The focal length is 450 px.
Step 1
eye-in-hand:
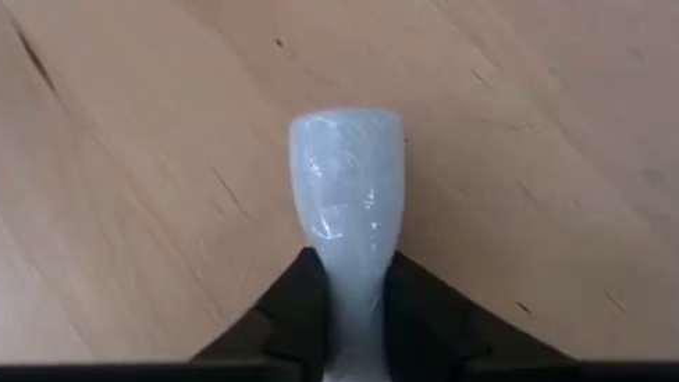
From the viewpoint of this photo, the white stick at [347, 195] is 8.9 centimetres away.
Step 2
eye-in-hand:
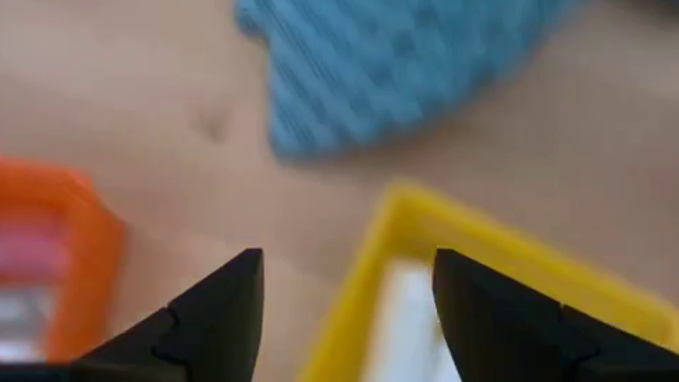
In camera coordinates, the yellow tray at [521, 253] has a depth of 16.5 centimetres.
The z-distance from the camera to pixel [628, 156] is 22.7 centimetres.
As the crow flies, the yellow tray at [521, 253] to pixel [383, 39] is 9.9 centimetres.
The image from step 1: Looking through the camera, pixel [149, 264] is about 12.6 centimetres away.
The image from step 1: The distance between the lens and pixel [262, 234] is 12.0 centimetres.
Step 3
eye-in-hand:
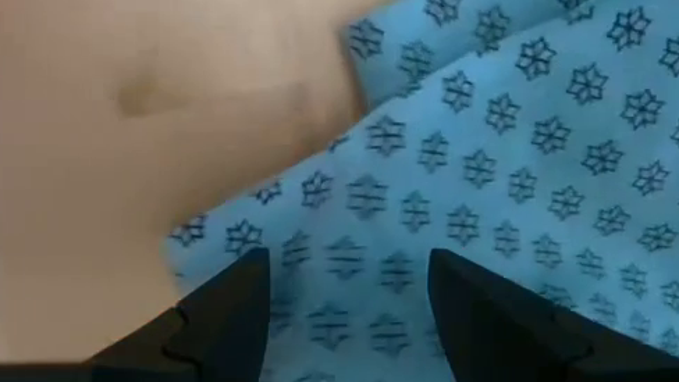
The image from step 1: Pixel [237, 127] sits 12.2 centimetres from the camera.
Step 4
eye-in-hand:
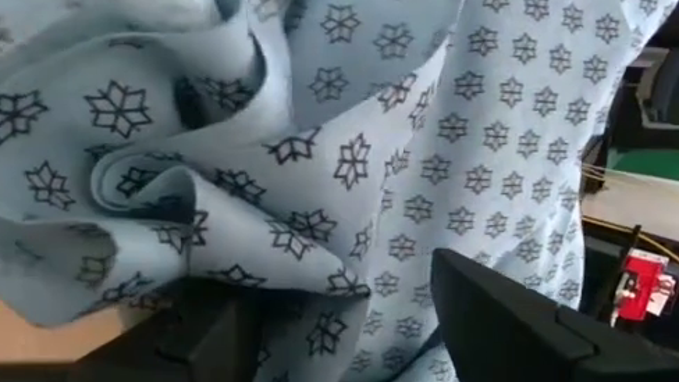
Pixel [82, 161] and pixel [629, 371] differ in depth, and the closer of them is pixel [629, 371].
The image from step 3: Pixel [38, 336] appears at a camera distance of 11.2 centimetres.
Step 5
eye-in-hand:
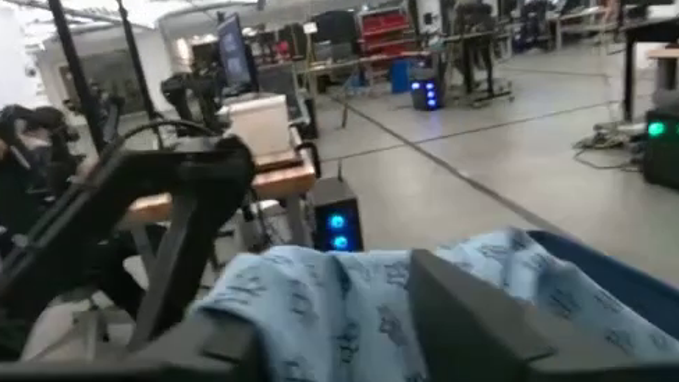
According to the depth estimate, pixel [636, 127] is 330.1 centimetres from the camera.
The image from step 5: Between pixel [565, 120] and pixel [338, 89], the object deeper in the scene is pixel [338, 89].
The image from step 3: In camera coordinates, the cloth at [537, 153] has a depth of 12.4 centimetres.
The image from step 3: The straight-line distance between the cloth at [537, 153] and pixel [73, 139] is 11.8 centimetres.
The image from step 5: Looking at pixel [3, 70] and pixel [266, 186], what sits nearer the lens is pixel [266, 186].
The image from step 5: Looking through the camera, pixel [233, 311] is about 7.1 centimetres away.
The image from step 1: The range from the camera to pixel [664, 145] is 10.4 centimetres.
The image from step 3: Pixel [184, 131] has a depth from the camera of 11.2 centimetres.
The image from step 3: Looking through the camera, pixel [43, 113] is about 10.0 centimetres away.
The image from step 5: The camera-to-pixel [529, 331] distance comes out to 6.7 centimetres.
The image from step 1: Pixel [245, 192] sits 12.1 centimetres from the camera.
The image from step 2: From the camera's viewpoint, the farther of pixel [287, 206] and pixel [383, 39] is pixel [287, 206].
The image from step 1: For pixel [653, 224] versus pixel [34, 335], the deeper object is pixel [34, 335].
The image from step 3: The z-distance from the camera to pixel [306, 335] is 11.3 centimetres.
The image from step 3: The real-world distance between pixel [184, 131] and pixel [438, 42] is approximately 6.8 centimetres.
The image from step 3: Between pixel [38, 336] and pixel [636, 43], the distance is 17.2 centimetres.
